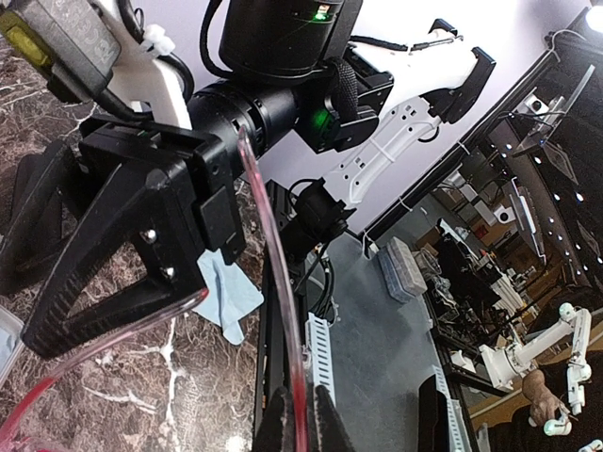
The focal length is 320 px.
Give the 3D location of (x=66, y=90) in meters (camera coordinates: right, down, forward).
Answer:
(-0.078, -0.047, 0.086)

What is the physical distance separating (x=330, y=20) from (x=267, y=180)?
2.039ft

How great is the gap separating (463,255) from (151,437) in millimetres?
3487

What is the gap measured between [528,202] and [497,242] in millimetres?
4786

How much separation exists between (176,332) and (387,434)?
34.5 cm

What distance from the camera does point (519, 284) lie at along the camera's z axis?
4195mm

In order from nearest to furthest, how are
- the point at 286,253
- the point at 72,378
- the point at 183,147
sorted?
the point at 183,147 → the point at 72,378 → the point at 286,253

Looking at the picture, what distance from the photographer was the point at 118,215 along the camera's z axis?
95 millimetres

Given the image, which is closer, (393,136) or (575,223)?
(393,136)

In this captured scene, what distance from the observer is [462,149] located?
0.663 meters

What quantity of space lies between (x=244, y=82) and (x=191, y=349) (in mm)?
279

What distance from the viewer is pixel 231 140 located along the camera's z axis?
15.9 centimetres

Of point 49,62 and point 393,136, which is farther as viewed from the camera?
point 393,136

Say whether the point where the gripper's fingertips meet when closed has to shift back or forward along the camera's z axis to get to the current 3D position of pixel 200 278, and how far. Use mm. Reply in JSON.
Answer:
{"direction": "forward", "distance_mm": 41}

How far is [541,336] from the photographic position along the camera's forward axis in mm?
689

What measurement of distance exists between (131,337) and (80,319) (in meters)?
0.215

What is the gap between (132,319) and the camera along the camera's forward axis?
118mm

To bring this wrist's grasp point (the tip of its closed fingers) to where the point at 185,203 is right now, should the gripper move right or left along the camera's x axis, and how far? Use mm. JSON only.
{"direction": "left", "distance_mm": 42}

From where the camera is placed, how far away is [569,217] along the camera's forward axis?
3789mm

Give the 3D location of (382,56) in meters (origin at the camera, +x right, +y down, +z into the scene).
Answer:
(0.077, -0.148, 0.247)

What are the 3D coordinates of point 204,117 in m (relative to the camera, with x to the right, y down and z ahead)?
(-0.045, -0.056, 0.154)

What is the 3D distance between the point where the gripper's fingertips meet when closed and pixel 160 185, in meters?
0.083

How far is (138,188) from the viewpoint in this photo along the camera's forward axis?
9.8 cm

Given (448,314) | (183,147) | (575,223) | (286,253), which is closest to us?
(183,147)

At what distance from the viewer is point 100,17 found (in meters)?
0.081

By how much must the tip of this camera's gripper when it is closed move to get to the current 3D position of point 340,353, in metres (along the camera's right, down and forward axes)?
(0.071, 0.143, 0.385)

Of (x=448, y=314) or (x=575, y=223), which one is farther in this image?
(x=575, y=223)
